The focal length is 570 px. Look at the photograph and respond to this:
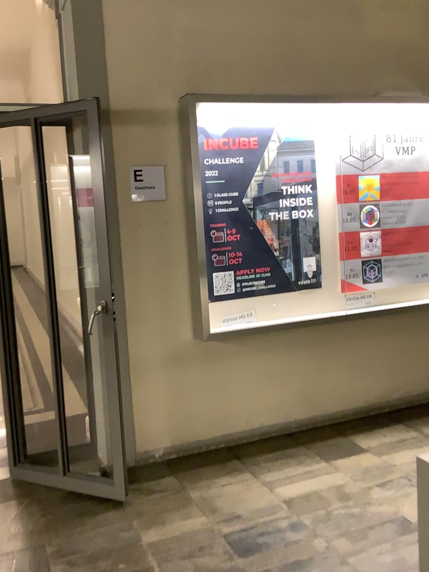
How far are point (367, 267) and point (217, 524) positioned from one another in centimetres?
204

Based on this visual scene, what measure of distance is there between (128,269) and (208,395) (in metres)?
0.98

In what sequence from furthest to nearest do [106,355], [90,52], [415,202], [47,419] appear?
[415,202] > [47,419] > [90,52] > [106,355]

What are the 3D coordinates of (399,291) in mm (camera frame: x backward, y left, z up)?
(-4101, -1321, -35)

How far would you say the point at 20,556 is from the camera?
2.64 m

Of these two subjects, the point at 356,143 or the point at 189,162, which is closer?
the point at 189,162

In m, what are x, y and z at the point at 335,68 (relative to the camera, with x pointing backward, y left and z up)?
(-3.80, -0.81, 1.47)

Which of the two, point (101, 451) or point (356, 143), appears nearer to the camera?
point (101, 451)

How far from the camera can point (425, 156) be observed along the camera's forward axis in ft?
13.5

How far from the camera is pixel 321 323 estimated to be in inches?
157

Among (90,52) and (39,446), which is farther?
(39,446)

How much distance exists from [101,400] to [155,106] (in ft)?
5.70

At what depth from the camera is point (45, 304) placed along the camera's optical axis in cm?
336

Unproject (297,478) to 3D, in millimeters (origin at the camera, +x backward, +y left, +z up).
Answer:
(-3276, -465, -1081)

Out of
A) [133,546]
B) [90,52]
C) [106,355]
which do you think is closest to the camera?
[133,546]

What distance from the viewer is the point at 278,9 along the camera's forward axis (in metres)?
3.60

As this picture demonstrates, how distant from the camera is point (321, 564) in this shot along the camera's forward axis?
8.17 ft

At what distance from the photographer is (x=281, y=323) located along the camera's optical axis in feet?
12.4

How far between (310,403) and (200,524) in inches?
55.7

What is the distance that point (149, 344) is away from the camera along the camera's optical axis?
3.53 metres

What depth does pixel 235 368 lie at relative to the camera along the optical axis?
3.76 metres

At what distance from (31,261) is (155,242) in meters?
0.77

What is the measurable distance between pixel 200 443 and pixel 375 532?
4.27 ft
